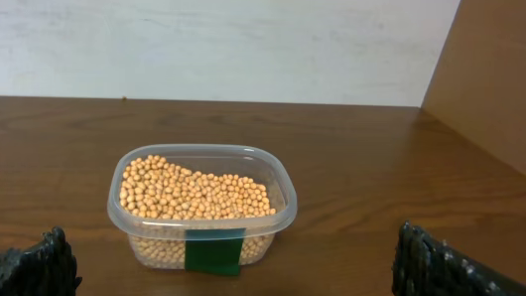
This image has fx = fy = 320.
1. Which way should the end effector shift to line up with the beans at column 196, row 192, left or right? Return JSON.
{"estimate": "left"}
2. Quick check: fingertips to the beans at column 196, row 192, along the approach axis, how far? Answer in cm. Return JSON.
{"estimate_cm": 18.5}
